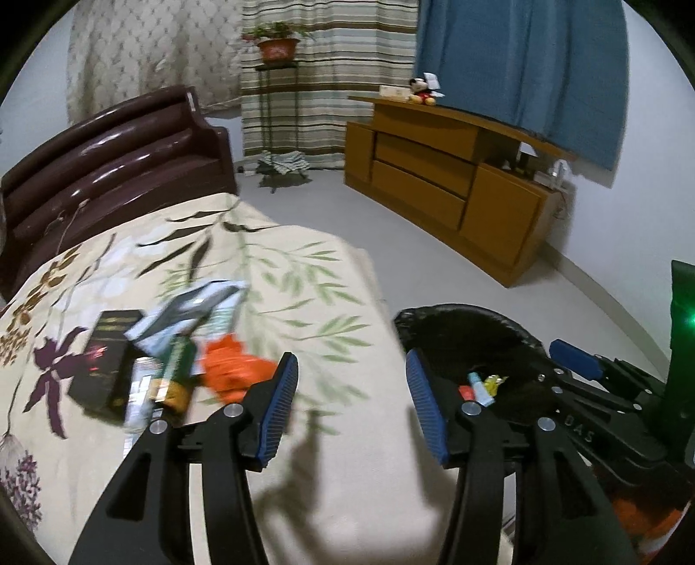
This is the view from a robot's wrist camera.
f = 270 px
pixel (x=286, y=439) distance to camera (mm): 130
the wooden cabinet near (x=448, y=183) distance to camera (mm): 1149
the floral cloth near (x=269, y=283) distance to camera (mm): 220
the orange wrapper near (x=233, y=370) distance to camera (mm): 120
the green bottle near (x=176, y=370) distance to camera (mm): 136
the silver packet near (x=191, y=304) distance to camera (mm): 176
